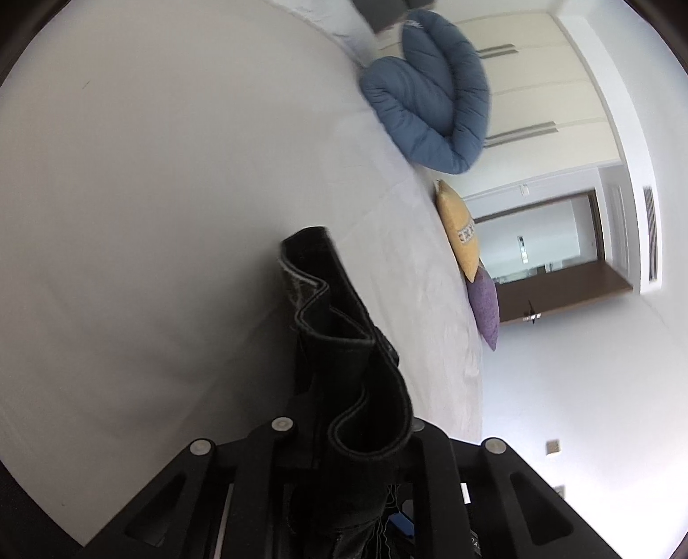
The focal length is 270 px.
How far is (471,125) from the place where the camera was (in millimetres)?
666

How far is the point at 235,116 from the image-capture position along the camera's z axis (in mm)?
172

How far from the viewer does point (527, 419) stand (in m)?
1.41

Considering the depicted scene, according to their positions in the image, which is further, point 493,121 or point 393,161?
point 493,121

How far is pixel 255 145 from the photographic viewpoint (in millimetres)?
185

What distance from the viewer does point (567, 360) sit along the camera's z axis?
5.248ft

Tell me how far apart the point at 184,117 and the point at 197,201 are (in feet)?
0.22

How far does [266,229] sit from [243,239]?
2.3 centimetres

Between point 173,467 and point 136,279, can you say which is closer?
point 173,467

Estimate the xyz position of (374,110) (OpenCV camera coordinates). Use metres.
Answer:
(0.080, -0.456, 0.629)

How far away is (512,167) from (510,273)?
1673 millimetres

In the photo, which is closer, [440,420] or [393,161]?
[440,420]

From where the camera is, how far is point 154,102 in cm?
10.9

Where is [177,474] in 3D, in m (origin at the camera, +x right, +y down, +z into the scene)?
(-0.042, 0.047, 0.045)

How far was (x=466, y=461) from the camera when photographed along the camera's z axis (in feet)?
0.18

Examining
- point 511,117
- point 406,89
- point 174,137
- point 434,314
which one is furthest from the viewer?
point 511,117

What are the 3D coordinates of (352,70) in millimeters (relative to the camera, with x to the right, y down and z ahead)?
(22, -604, 614)

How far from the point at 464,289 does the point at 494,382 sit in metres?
1.27

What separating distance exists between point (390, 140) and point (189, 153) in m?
0.67

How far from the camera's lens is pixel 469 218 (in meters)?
1.10

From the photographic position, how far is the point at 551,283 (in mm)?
2338

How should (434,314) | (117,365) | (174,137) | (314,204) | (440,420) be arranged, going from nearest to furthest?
(117,365) → (174,137) → (314,204) → (440,420) → (434,314)

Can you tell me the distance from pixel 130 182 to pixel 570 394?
2336 millimetres
